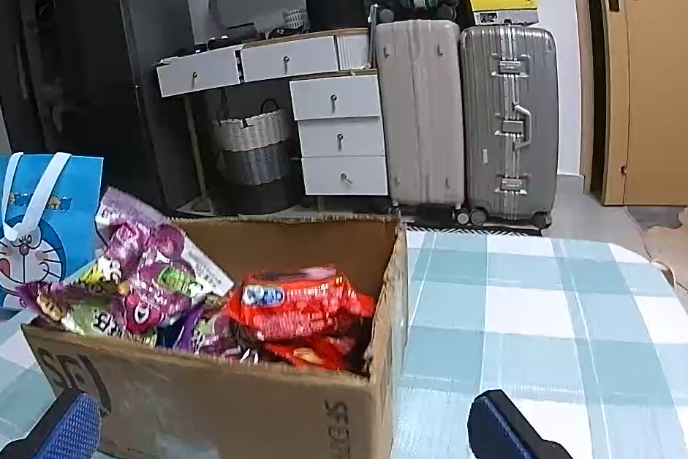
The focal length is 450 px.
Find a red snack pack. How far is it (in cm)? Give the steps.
Location: (309, 303)
Opposite edges: (297, 272), (304, 337)
Apparent size = √((304 - 297)² + (337 - 272)²) = 65 px
Physical size ≈ 3.8 cm
Depth = focal length · physical size / apparent size = 450 · 3.8 / 65 = 26.3 cm
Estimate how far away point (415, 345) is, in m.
0.377
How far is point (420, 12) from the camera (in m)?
1.608
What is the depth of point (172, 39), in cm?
243.4
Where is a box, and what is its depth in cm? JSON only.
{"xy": [277, 435], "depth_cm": 20.6}
